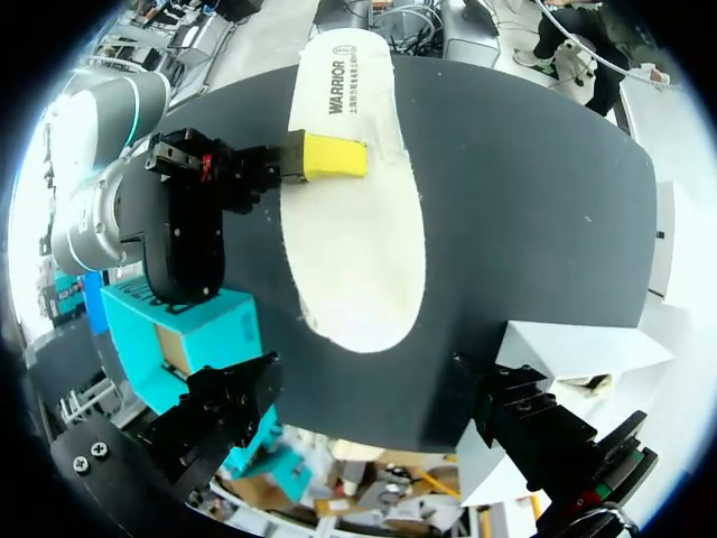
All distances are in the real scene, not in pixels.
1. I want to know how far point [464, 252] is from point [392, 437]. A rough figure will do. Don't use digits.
thirty-six centimetres
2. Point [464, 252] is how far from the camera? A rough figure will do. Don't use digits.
twenty-eight centimetres
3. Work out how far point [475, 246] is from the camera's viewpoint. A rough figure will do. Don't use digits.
twenty-eight centimetres
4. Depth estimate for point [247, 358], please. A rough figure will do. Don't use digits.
thirty-three centimetres
